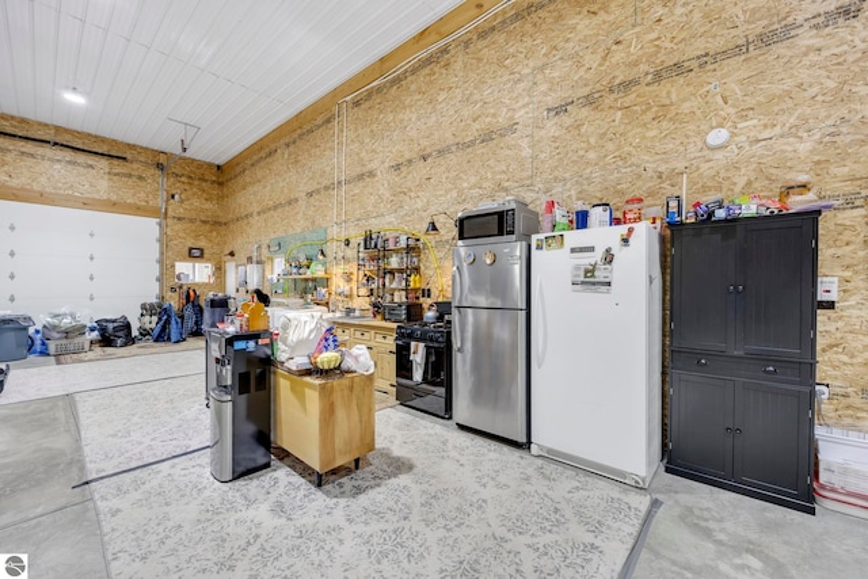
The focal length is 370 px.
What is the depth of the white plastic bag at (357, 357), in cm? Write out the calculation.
Edges: (340, 365), (374, 365)
Real size ≈ 26.0 cm
Apparent size = 374 - 340 = 34 px
Depth = focal length · real size / apparent size = 370 · 26.0 / 34 = 282.9 cm
